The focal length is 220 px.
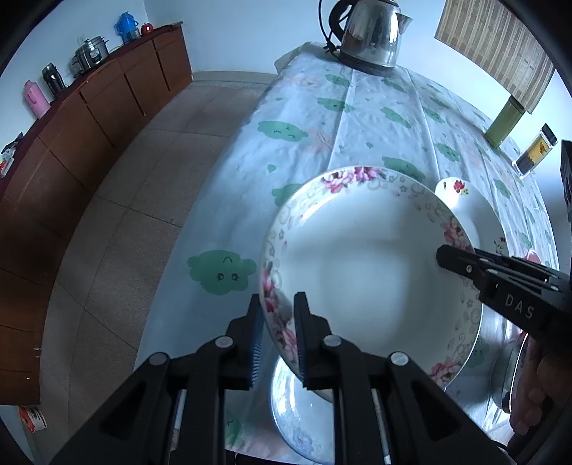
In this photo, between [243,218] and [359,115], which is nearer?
[243,218]

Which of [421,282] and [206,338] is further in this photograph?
[206,338]

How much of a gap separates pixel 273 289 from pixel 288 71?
46.6cm

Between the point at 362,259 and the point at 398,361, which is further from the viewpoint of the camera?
the point at 362,259

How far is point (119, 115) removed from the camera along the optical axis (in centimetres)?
112.3

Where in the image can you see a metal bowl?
(507, 375)

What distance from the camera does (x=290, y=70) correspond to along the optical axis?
36.7 centimetres

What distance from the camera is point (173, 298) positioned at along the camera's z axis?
0.640 ft

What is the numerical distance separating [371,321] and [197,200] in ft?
0.71

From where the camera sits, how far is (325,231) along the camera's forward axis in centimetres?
15.2

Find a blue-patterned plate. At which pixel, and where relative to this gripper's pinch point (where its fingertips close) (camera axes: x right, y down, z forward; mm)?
(296, 411), offset (15, 109, 19)

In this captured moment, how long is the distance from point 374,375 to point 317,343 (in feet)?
0.09

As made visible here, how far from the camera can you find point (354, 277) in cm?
14.6

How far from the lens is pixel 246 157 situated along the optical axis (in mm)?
260

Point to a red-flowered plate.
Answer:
(471, 211)

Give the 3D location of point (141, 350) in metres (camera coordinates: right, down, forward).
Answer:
(-0.143, 0.109, 0.173)

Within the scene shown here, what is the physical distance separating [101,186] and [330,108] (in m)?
1.75

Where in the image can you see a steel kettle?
[371, 32]

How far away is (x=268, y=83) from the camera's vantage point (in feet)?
5.48

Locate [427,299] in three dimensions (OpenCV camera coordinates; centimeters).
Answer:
(11.4, 4.2, 13.8)

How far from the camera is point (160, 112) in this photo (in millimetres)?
1532
